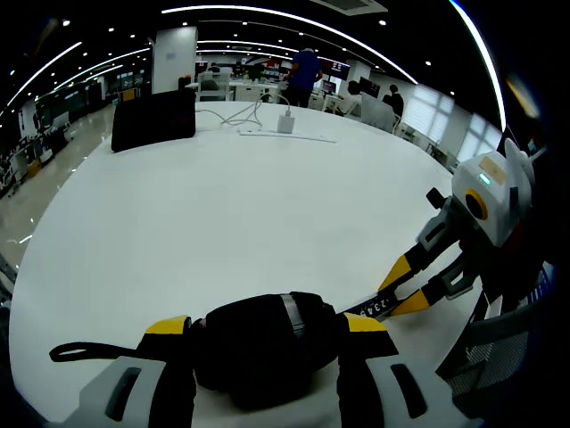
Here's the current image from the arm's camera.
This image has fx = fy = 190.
| camera-to-spot at pixel (x=167, y=290) distance | 13.7 centimetres |
| measured distance the spot at pixel (x=433, y=180) to the spot at pixel (x=193, y=193) | 77.7 centimetres |
| closer to viewer the spot at pixel (x=370, y=287) vs the spot at pixel (x=193, y=193) | the spot at pixel (x=370, y=287) |
| the spot at pixel (x=133, y=308) observed depth | 11.2 centimetres |
| est. distance the spot at pixel (x=133, y=308) to the spot at pixel (x=167, y=290) | 4.1 centimetres |
| the spot at pixel (x=370, y=287) ↔ the spot at pixel (x=209, y=261) distance | 17.1 centimetres |
| the spot at pixel (x=209, y=261) observed depth | 16.9 centimetres |
